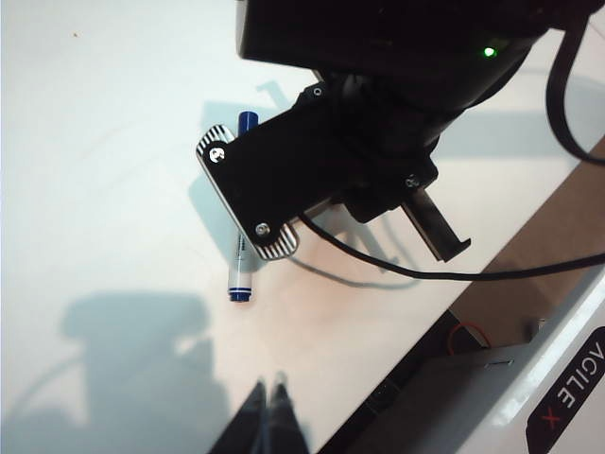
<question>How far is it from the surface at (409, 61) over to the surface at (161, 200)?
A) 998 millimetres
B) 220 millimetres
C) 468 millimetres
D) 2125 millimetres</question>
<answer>B) 220 millimetres</answer>
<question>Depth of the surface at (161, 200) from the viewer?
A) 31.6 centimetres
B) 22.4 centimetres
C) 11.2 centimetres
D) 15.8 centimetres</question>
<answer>A) 31.6 centimetres</answer>
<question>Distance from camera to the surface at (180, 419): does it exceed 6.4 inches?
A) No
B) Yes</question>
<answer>B) Yes</answer>
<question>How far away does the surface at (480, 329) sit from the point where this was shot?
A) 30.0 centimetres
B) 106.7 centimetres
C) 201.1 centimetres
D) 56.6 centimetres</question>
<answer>B) 106.7 centimetres</answer>
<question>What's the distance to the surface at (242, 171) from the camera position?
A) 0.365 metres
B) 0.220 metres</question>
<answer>B) 0.220 metres</answer>
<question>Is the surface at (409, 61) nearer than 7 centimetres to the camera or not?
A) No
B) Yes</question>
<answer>A) No</answer>
